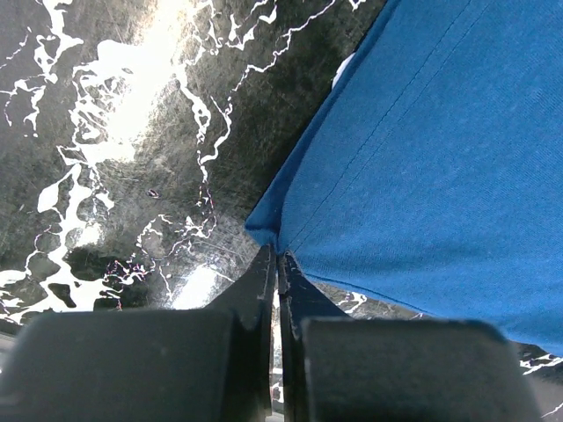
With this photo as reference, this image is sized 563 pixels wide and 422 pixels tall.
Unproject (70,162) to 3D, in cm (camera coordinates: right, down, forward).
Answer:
(-8.3, -2.0, 13.3)

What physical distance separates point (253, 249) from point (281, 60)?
0.269 ft

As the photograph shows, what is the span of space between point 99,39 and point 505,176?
165 millimetres

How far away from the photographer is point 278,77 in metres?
0.121

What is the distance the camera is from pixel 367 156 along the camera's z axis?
0.138 meters

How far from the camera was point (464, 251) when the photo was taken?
0.536 feet

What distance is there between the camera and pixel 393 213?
151mm

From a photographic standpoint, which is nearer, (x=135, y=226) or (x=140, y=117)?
(x=140, y=117)

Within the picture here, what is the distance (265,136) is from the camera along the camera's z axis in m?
0.133

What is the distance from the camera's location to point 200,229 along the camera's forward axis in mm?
152

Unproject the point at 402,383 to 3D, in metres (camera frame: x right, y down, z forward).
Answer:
(0.011, 0.015, 0.031)

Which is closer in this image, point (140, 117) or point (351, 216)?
point (140, 117)

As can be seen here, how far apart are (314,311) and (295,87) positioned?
0.081m

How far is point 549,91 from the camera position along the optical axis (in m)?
0.127

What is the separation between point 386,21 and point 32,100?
12.6cm

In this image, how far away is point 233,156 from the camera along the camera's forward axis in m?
0.136

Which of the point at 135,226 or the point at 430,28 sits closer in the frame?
the point at 430,28

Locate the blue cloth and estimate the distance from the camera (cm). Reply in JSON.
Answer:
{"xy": [422, 159], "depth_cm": 14.0}
